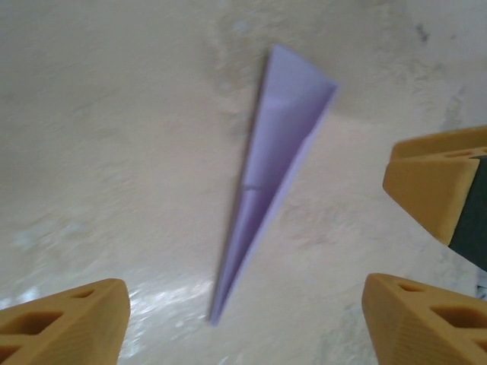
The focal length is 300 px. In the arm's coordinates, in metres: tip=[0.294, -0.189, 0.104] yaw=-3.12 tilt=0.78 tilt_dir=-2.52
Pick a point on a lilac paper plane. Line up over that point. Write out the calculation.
Lilac paper plane: at (297, 94)
Going straight down, the gripper lands at: (140, 236)
Error right in the picture ≈ 0.122 m
Error up in the picture ≈ 0.094 m
Picture right, in the arm's axes = (cos(yaw), sin(yaw)) = (cos(-3.12), sin(-3.12)) = (-1.000, -0.022)
Picture up, in the arm's axes = (-sin(yaw), cos(yaw)) = (0.022, -1.000)
Move = error right × picture right + error up × picture up = 0.122 × (-1.000, -0.022) + 0.094 × (0.022, -1.000) = (-0.120, -0.097) m
Goal = tip + move = (0.294, -0.189) + (-0.120, -0.097) = (0.174, -0.286) m
Length of the move = √((-0.120)² + (-0.097)²) = 0.154 m
Lined up to begin with (within 0.02 m)? 0.154 ≥ 0.02, so no
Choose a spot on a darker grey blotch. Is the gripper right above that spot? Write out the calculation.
Darker grey blotch: at (423, 34)
Going straight down, the gripper lands at: (140, 236)
Error right in the picture ≈ 0.345 m
Error up in the picture ≈ 0.202 m
Picture right, in the arm's axes = (cos(yaw), sin(yaw)) = (cos(-3.12), sin(-3.12)) = (-1.000, -0.022)
Picture up, in the arm's axes = (-sin(yaw), cos(yaw)) = (0.022, -1.000)
Move = error right × picture right + error up × picture up = 0.345 × (-1.000, -0.022) + 0.202 × (0.022, -1.000) = (-0.341, -0.210) m
Goal = tip + move = (0.294, -0.189) + (-0.341, -0.210) = (-0.047, -0.399) m
Length of the move = √((-0.341)² + (-0.210)²) = 0.400 m
Lined up (within 0.02 m)? 0.400 ≥ 0.02, so no
